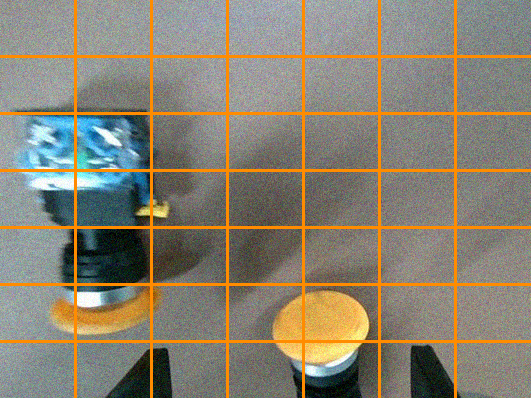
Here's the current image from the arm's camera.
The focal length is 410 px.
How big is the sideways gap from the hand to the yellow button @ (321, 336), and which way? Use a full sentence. Seen from the wrist camera, the yellow button @ (321, 336) is offset from the fingertips by 1.2 cm right.
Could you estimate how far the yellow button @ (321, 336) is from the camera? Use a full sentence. Along the camera's viewing axis, the yellow button @ (321, 336) is 15.7 cm out.
